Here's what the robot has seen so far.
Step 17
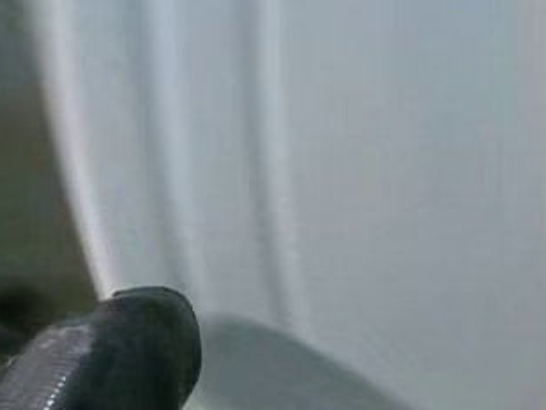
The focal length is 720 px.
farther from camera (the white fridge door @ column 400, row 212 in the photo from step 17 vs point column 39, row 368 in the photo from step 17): white fridge door @ column 400, row 212 in the photo from step 17
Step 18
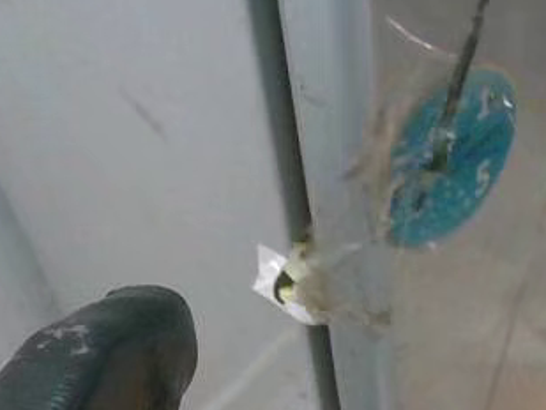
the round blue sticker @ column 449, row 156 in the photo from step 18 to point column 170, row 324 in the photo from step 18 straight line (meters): 0.181
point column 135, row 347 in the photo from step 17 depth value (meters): 0.079
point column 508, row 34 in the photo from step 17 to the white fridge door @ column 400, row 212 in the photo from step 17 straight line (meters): 0.029
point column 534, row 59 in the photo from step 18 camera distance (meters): 0.268
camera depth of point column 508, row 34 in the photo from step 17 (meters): 0.099
